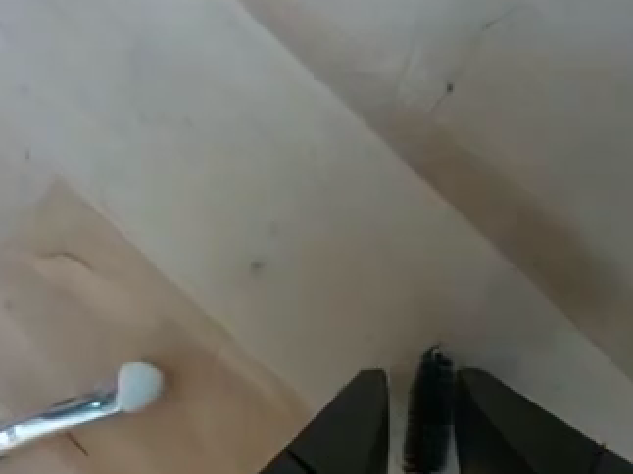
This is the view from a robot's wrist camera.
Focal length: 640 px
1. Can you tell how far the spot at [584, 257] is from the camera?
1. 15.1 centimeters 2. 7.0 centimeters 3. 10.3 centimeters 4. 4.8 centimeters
3
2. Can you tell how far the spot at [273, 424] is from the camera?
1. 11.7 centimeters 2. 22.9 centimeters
1
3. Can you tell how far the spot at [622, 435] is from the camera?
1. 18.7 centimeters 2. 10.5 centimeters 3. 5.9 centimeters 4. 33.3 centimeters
2
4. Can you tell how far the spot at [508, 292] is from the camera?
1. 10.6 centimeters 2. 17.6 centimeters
1
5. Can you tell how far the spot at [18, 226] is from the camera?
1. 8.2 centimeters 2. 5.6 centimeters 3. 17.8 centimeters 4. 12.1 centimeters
4
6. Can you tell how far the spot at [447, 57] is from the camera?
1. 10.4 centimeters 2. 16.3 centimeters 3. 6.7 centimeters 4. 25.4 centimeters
1
